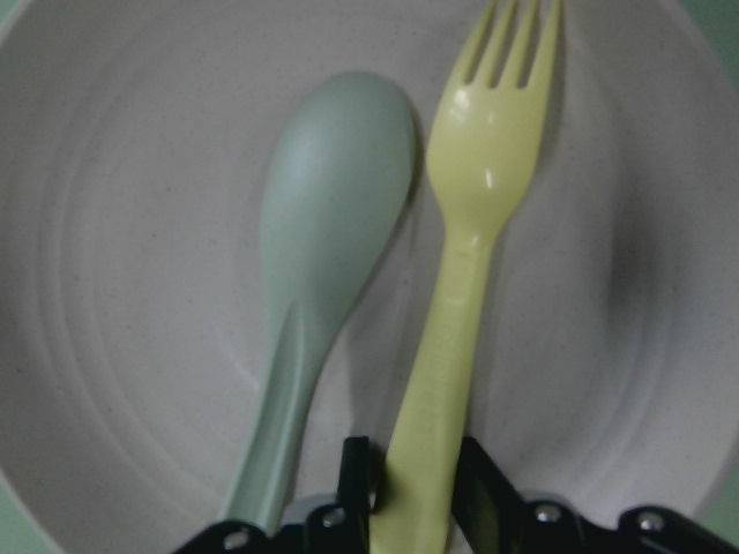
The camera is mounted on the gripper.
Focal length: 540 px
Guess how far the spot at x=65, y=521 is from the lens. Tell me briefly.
156 mm.
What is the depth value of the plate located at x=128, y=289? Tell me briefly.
159 mm from the camera.
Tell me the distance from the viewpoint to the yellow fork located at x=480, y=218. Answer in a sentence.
It's about 144 mm away.
